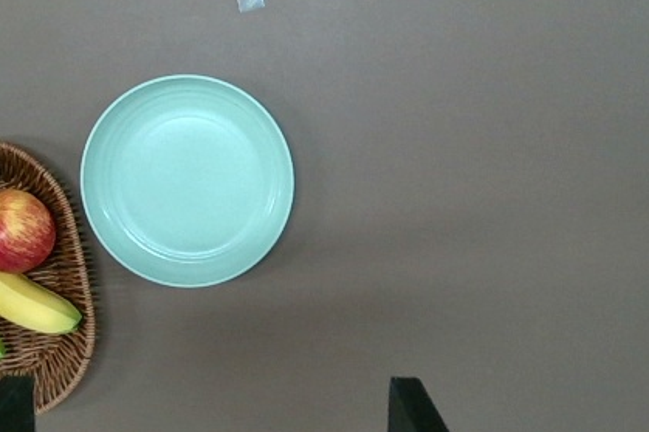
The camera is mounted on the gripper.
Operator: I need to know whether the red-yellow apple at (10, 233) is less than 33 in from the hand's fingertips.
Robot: Yes.
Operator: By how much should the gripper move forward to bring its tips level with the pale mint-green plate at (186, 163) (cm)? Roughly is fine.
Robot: Approximately 41 cm.
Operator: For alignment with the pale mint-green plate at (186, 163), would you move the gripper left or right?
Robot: Left.
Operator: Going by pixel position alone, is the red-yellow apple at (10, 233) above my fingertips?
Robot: Yes.
